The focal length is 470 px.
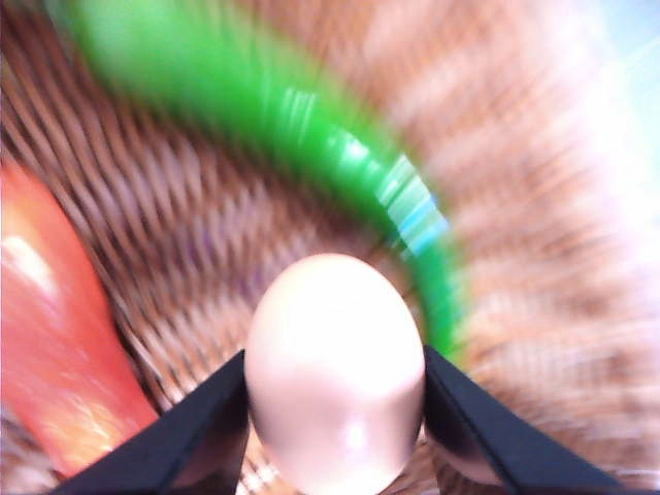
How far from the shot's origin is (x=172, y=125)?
0.490ft

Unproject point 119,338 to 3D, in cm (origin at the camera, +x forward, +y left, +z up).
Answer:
(14.4, 6.8, -2.8)

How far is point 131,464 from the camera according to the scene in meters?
0.07

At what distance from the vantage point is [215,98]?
0.12 metres

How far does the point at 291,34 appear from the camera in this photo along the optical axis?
0.501 feet

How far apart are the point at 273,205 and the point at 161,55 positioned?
0.190 feet

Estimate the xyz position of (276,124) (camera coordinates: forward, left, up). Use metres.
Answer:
(0.128, 0.018, 0.033)

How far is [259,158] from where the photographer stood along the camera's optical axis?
140 millimetres

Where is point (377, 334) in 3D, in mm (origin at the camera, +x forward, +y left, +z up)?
(94, -7, -18)

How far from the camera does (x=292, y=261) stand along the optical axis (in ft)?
0.54

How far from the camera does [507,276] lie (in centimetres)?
18.1

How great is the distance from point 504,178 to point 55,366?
158 mm

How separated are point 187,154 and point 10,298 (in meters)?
0.06

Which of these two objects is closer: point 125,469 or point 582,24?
point 125,469

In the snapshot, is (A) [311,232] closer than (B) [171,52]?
No

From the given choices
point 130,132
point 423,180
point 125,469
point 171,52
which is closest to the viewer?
point 125,469

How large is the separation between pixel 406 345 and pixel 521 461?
3.1 cm

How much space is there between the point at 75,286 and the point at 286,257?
0.211 ft

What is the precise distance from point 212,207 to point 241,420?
7.5 cm

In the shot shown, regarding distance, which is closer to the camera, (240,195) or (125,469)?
(125,469)

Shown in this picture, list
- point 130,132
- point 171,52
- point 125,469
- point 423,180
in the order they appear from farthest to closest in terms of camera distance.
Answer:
1. point 423,180
2. point 130,132
3. point 171,52
4. point 125,469

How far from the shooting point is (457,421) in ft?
0.30

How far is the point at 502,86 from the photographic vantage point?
17.3 centimetres
